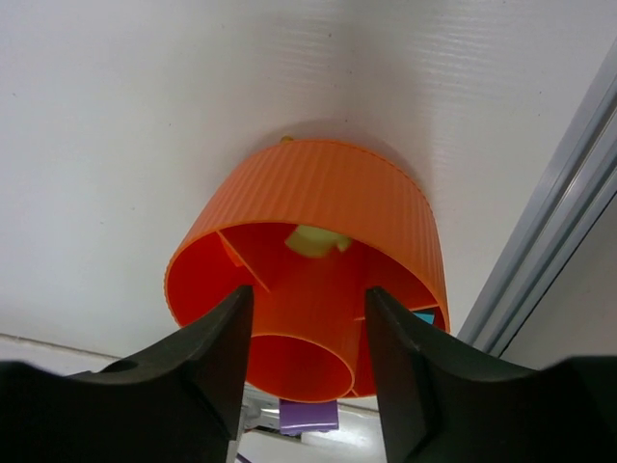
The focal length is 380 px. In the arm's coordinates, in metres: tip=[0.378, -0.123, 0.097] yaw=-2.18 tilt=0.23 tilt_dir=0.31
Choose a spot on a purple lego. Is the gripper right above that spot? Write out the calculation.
Purple lego: at (308, 417)
Where the gripper would land: (343, 152)
Offset right in the picture ≈ 0.001 m
Offset up in the picture ≈ -0.092 m
Picture right, in the arm's axes = (cos(yaw), sin(yaw)) = (cos(-2.18), sin(-2.18)) = (-0.572, -0.820)
Picture up, in the arm's axes = (-sin(yaw), cos(yaw)) = (0.820, -0.572)
Move = offset right * picture right + offset up * picture up = 0.001 * (-0.572, -0.820) + (-0.092) * (0.820, -0.572) = (-0.076, 0.052) m
Goal = tip + move = (0.378, -0.123) + (-0.076, 0.052) = (0.302, -0.071) m
Length of the move = sqrt((-0.076)^2 + 0.052^2) = 0.092 m
Lined up (within 0.02 m)? 0.092 >= 0.02, so no
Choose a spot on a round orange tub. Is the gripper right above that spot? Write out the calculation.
Round orange tub: at (318, 198)
Where the gripper would land: (343, 152)
Offset right in the picture ≈ -0.002 m
Offset up in the picture ≈ 0.020 m (measured in the arm's xy plane; from this camera angle, the point appears below the landing spot)
Picture right, in the arm's axes = (cos(yaw), sin(yaw)) = (cos(-2.18), sin(-2.18)) = (-0.572, -0.820)
Picture up, in the arm's axes = (-sin(yaw), cos(yaw)) = (0.820, -0.572)
Move = offset right * picture right + offset up * picture up = -0.002 * (-0.572, -0.820) + 0.020 * (0.820, -0.572) = (0.018, -0.010) m
Goal = tip + move = (0.378, -0.123) + (0.018, -0.010) = (0.396, -0.133) m
Length of the move = sqrt(0.018^2 + (-0.010)^2) = 0.021 m
Lined up (within 0.02 m)? 0.021 >= 0.02, so no
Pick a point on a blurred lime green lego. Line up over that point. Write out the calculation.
Blurred lime green lego: at (313, 239)
Where the gripper would land: (343, 152)
Offset right in the picture ≈ -0.007 m
Offset up in the picture ≈ -0.018 m
Picture right, in the arm's axes = (cos(yaw), sin(yaw)) = (cos(-2.18), sin(-2.18)) = (-0.572, -0.820)
Picture up, in the arm's axes = (-sin(yaw), cos(yaw)) = (0.820, -0.572)
Move = offset right * picture right + offset up * picture up = -0.007 * (-0.572, -0.820) + (-0.018) * (0.820, -0.572) = (-0.011, 0.016) m
Goal = tip + move = (0.378, -0.123) + (-0.011, 0.016) = (0.367, -0.107) m
Length of the move = sqrt((-0.011)^2 + 0.016^2) = 0.019 m
Lined up before the move (within 0.02 m)? 0.019 < 0.02, so yes
